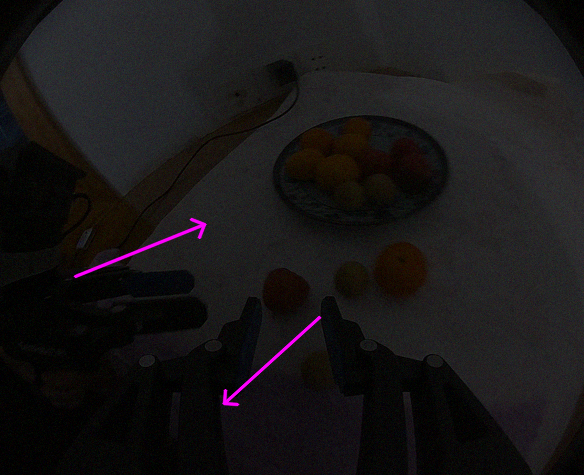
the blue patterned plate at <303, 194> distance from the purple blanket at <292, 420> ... 19 cm
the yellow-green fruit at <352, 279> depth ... 13 cm
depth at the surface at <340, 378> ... 7 cm
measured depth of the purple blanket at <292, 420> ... 11 cm
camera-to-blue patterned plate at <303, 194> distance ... 21 cm
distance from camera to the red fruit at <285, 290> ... 14 cm
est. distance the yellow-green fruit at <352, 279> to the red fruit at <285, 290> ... 4 cm
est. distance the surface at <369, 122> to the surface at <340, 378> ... 27 cm
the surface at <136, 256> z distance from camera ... 26 cm
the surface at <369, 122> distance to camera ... 24 cm
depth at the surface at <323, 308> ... 11 cm
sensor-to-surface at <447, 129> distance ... 21 cm
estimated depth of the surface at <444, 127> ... 21 cm
